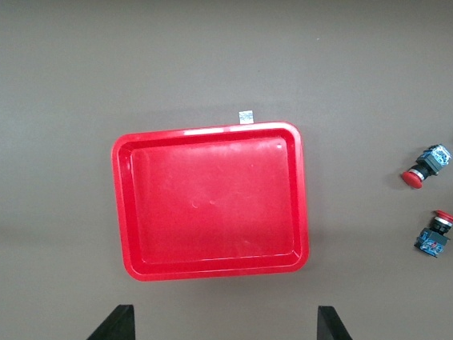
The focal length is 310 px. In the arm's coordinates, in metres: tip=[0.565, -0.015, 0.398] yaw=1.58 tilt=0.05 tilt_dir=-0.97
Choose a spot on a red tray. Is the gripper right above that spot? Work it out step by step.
Red tray: at (210, 199)
Going straight down, the gripper lands at: (251, 203)
Offset right in the image ≈ -0.074 m
Offset up in the image ≈ 0.008 m
Image right, in the arm's axes = (cos(yaw), sin(yaw)) = (cos(1.58), sin(1.58)) = (-0.009, 1.000)
Image up, in the arm's axes = (-sin(yaw), cos(yaw)) = (-1.000, -0.009)
Move = offset right · image right + offset up · image up = -0.074 · (-0.009, 1.000) + 0.008 · (-1.000, -0.009) = (-0.007, -0.074) m
Target = tip + move = (0.565, -0.015) + (-0.007, -0.074) = (0.558, -0.089) m
Length of the move = √((-0.007)² + (-0.074)²) = 0.074 m
Lined up (within 0.02 m)? 0.074 ≥ 0.02, so no
